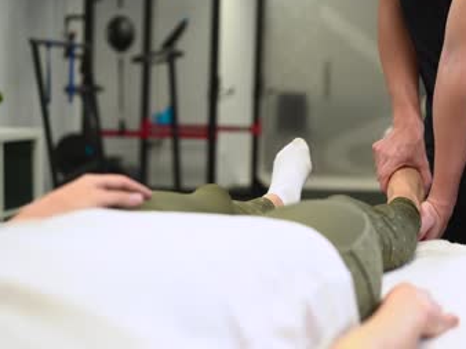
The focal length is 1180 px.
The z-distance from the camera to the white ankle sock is three hundred fifty-eight centimetres.
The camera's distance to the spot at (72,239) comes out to two hundred twenty-seven centimetres.
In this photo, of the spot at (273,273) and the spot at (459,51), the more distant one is the spot at (459,51).
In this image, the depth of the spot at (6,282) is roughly two hundred nineteen centimetres.
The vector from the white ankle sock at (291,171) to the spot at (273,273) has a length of one hundred twenty-eight centimetres.
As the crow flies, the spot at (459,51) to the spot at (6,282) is one hundred forty-three centimetres.
